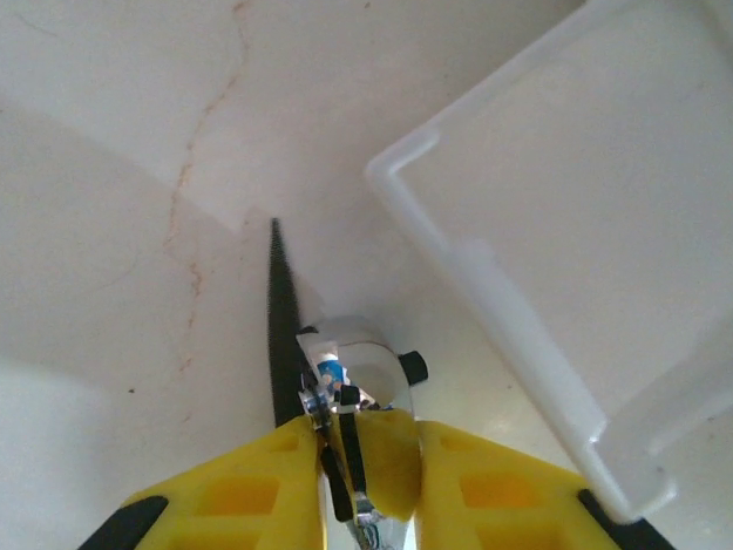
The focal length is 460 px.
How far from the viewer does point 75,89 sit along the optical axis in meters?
0.086

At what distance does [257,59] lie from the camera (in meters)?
0.085

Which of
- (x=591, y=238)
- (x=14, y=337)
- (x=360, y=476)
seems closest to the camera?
(x=591, y=238)

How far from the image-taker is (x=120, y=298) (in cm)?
9.3

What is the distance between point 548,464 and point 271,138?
0.075 meters

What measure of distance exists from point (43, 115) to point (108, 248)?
27 mm

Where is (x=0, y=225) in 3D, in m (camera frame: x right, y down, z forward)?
(-0.073, -0.010, 0.090)

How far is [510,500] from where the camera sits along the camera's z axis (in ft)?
0.227

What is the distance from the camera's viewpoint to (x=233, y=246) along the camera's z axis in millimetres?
92

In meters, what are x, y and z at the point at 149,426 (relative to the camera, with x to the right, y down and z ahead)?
(-0.047, 0.033, 0.099)

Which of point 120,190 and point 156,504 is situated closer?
point 156,504

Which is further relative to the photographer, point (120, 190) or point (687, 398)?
point (120, 190)

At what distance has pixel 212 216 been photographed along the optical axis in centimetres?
9.0

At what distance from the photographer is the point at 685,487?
4.07 inches

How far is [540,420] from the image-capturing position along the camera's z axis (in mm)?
100

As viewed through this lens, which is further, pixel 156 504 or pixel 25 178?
pixel 25 178

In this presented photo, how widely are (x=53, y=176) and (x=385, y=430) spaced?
79 millimetres

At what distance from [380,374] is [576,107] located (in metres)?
0.054

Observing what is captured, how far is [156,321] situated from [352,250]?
43mm

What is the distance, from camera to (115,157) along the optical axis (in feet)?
0.289

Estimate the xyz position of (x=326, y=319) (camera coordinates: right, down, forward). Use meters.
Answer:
(-0.008, 0.009, 0.095)

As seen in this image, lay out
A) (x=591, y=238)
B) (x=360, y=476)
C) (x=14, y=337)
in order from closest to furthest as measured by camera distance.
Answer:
(x=591, y=238)
(x=360, y=476)
(x=14, y=337)

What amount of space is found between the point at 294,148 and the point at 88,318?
0.181 ft
